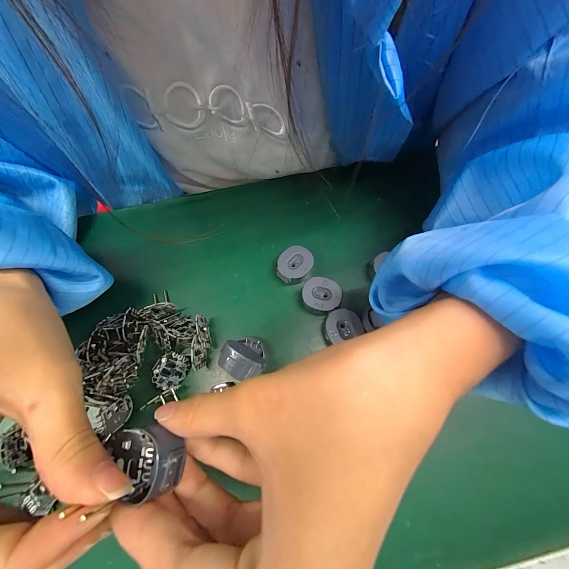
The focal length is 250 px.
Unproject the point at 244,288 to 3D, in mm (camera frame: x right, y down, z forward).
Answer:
(-32, 3, 197)

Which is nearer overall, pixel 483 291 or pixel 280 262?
pixel 483 291

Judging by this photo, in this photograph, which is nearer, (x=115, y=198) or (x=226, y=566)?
(x=226, y=566)

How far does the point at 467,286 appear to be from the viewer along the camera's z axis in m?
0.09

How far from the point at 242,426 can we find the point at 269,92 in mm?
160

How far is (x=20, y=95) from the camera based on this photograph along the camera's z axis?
0.16 meters

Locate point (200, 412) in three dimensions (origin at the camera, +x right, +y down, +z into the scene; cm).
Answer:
(-3.3, 5.0, 9.8)

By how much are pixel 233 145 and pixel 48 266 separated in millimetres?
148

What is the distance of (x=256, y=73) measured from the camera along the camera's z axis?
0.408 feet

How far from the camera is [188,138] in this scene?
0.19 metres

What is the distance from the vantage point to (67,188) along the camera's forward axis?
20.2cm

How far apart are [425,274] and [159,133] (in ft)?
0.65

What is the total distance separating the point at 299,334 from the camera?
0.18m

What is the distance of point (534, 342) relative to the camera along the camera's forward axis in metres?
0.08

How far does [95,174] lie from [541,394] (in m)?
0.30

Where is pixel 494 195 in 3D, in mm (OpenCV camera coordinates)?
(105, -44, 124)

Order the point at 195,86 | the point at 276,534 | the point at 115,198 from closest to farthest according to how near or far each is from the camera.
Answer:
the point at 276,534
the point at 195,86
the point at 115,198

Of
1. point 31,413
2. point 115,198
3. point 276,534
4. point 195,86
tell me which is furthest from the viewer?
point 115,198

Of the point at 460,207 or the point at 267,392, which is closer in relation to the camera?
the point at 267,392

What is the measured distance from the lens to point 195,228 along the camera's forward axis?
0.721ft

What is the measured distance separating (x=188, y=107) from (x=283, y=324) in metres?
0.17

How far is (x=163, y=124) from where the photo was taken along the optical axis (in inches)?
6.93

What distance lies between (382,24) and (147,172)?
0.594ft
